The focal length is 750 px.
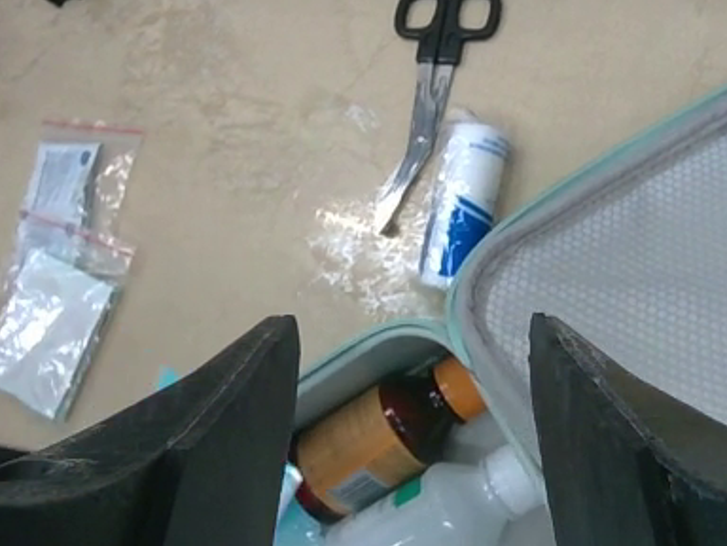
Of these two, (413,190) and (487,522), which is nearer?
(487,522)

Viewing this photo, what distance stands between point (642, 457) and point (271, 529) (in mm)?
72

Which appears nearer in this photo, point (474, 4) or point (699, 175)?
point (699, 175)

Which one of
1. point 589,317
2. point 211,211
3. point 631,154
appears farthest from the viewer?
point 211,211

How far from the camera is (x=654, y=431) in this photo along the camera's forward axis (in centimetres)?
8.4

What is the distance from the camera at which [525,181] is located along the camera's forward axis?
372 millimetres

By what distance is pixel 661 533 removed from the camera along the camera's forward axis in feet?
0.227

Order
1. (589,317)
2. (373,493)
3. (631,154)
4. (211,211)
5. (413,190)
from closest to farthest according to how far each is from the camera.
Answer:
(589,317) < (631,154) < (373,493) < (413,190) < (211,211)

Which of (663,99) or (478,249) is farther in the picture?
(663,99)

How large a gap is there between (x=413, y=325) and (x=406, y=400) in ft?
0.163

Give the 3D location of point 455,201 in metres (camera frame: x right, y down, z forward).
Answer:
(0.044, -0.034, 0.356)

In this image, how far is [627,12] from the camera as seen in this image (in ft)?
1.193

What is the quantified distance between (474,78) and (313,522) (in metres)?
0.242

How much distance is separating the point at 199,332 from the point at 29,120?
0.734 ft

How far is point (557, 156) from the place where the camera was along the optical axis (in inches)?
14.45

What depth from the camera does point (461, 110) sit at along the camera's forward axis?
0.393 m

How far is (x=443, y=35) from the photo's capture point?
40.3 centimetres

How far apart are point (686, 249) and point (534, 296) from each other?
0.062 m

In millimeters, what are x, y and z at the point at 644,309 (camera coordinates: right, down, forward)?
(104, 14, 269)

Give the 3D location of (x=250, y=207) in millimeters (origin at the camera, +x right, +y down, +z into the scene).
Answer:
(-66, -39, 443)

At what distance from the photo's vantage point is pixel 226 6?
480mm

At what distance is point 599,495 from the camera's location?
93mm

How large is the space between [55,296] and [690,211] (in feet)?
1.245
